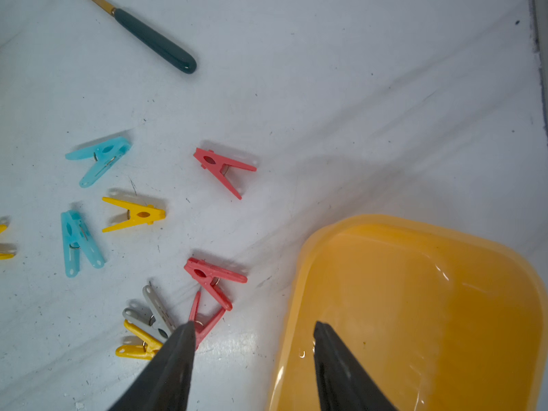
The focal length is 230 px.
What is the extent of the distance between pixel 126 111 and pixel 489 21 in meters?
0.342

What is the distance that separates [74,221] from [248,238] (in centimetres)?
15.5

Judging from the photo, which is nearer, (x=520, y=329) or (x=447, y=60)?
(x=520, y=329)

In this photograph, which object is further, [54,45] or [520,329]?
[54,45]

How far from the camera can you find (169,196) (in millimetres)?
206

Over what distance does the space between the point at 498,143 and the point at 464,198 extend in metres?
0.056

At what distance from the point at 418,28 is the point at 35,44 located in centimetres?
35.4

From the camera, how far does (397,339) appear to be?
0.706ft

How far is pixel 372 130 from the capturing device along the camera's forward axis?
0.218 meters

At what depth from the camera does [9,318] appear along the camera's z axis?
19.5 cm

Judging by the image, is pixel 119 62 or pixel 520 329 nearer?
pixel 520 329

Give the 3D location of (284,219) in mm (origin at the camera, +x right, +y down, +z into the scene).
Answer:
(9, 12, 213)

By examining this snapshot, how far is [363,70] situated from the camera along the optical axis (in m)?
0.217

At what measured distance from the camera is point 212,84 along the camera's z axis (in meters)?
0.208

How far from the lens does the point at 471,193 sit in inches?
8.86

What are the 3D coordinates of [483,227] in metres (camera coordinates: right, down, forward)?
(0.189, 0.019, 0.226)

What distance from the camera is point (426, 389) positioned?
0.703 feet
